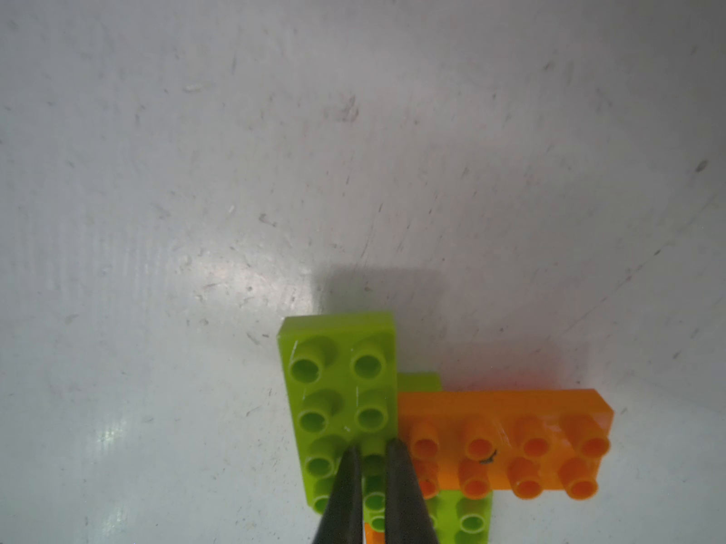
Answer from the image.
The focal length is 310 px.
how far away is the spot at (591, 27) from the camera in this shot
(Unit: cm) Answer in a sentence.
The distance from the camera to the spot at (591, 27) is 7.4 cm.
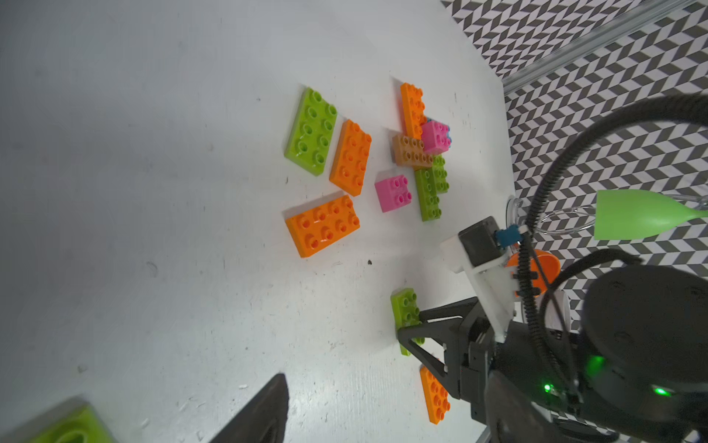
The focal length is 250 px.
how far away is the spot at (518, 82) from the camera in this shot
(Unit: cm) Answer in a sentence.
The distance from the camera to the spot at (518, 82) is 70.4 cm.
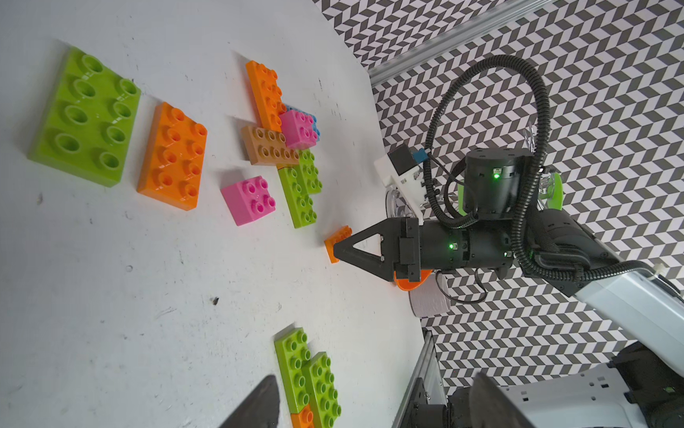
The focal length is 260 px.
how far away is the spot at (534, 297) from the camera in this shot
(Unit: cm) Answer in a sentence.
The distance from the camera to the spot at (534, 297) is 63.7 cm.
